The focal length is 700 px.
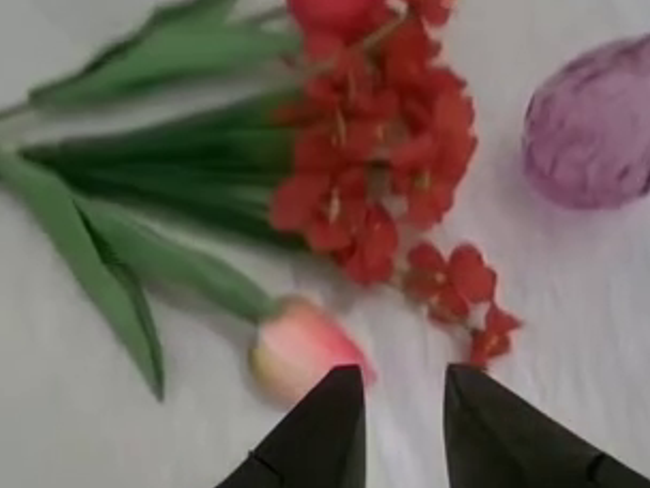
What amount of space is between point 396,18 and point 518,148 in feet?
0.25

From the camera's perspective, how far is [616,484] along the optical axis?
0.07m

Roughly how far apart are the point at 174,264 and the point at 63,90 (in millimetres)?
89

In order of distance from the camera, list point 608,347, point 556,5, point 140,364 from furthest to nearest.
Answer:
point 556,5 > point 608,347 > point 140,364

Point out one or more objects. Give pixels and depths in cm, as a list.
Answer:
- pink tulip (302, 345): 22.7 cm

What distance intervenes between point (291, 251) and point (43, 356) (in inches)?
3.82

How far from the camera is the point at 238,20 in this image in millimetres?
301

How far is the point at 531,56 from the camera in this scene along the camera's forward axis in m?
0.32

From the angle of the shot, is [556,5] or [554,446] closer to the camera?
[554,446]

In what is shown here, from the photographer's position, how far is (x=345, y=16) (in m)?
0.28

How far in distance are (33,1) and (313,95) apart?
12.9cm

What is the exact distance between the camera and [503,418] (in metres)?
0.08

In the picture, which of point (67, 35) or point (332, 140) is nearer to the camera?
point (332, 140)

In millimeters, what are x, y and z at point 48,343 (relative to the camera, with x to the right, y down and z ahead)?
(-99, 36, 246)

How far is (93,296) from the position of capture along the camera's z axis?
24.6 cm

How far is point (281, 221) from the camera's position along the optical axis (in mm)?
249

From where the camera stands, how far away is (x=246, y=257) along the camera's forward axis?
26.5 centimetres

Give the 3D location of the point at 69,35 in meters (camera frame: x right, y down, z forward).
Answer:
(-0.105, -0.085, 0.288)
